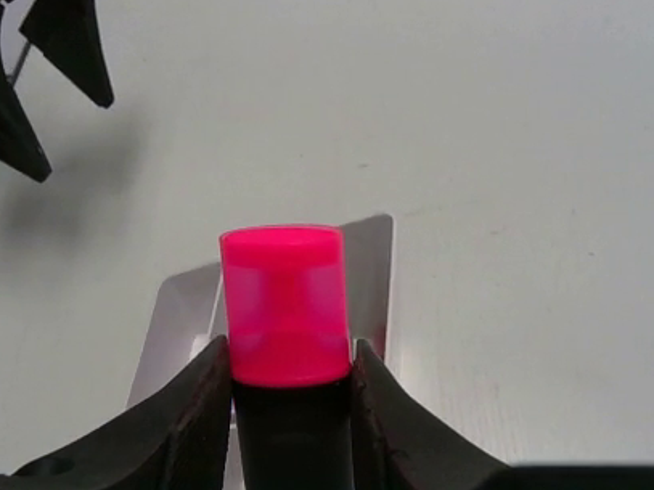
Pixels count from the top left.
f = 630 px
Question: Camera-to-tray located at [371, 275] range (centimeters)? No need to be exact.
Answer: 35 cm

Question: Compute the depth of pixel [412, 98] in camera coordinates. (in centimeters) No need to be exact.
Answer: 55 cm

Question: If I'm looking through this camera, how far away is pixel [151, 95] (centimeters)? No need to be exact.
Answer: 60 cm

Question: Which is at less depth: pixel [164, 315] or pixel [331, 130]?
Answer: pixel [164, 315]

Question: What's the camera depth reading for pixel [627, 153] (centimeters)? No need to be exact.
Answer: 49 cm

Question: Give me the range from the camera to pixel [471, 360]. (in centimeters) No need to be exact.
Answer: 40 cm

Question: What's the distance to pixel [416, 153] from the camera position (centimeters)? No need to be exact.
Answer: 51 cm

